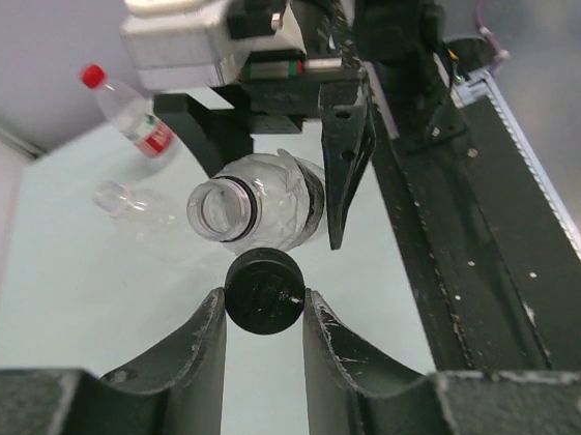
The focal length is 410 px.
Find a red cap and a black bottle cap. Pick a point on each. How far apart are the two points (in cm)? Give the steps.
Red cap: at (92, 77), depth ≈ 54.7 cm
Black bottle cap: at (264, 285), depth ≈ 14.5 cm
Difference in the image plane ≈ 34.8 cm
Depth difference = 54.7 − 14.5 = 40.2 cm
Straight-line distance = √(difference in the image plane² + depth difference²) = √(34.8² + 40.2²) = 53.2 cm
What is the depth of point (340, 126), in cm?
20.2
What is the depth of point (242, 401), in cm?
46.0
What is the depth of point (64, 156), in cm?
82.7
